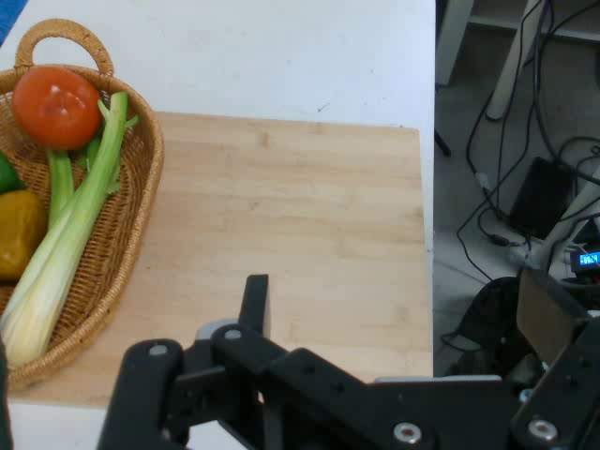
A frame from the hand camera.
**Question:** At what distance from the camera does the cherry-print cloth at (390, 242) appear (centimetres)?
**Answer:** not in view

